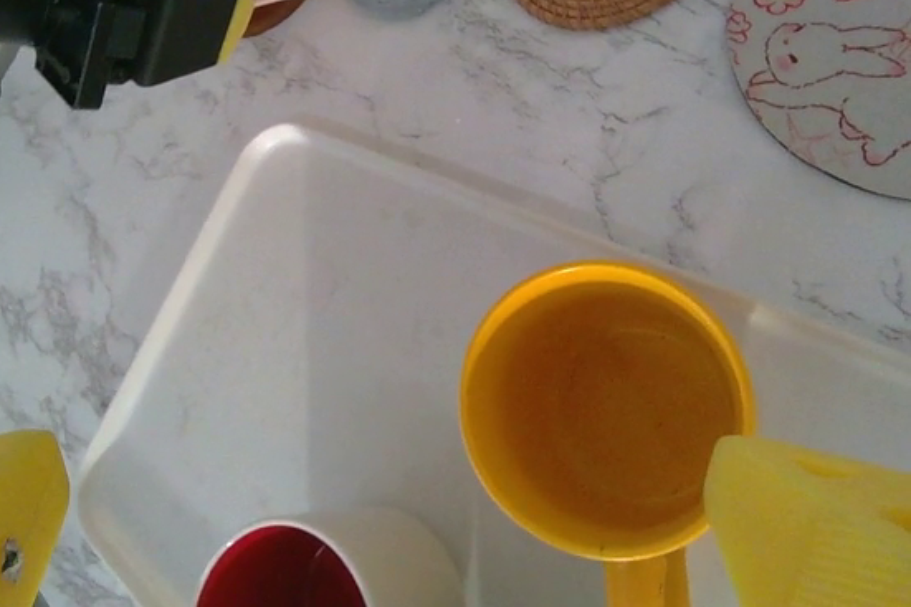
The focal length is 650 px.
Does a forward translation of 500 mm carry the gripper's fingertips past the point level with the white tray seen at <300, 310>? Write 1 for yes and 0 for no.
1

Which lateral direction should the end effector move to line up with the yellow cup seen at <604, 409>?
Right

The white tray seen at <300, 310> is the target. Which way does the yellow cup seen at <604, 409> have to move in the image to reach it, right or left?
Left

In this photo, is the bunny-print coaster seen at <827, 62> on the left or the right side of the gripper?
Right

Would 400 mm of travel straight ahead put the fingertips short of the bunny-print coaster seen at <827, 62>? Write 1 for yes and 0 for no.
0

